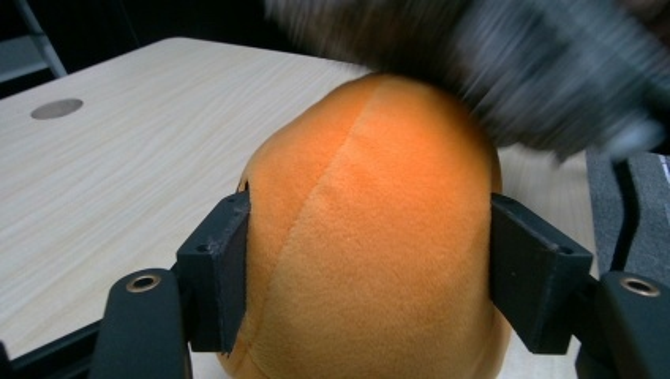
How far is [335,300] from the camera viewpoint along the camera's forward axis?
74 millimetres

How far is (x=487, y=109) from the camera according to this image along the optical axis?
0.096 metres

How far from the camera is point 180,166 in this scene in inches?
11.35

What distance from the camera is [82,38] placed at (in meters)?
1.664

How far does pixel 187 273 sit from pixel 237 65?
17.44 inches

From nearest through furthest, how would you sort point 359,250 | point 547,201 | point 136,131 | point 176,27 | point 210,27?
point 359,250 < point 547,201 < point 136,131 < point 210,27 < point 176,27

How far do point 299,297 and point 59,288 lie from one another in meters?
0.202

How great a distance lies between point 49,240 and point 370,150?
0.828 feet

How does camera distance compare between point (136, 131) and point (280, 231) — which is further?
point (136, 131)

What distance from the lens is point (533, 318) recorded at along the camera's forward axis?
72 mm

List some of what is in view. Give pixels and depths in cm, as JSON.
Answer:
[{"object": "cloth", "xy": [522, 63], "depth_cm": 10.6}, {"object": "ball", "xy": [372, 206], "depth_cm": 7.6}]

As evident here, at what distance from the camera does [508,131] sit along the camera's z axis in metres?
0.098

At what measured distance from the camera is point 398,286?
0.074 meters

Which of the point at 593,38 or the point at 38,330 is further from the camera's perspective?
the point at 38,330

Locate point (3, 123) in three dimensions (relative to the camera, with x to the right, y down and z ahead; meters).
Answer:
(-0.344, -0.068, 0.354)

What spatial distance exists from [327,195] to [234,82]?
38.4 centimetres

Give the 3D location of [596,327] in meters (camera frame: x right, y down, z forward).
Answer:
(0.048, 0.026, 0.063)

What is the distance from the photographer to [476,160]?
0.091 meters
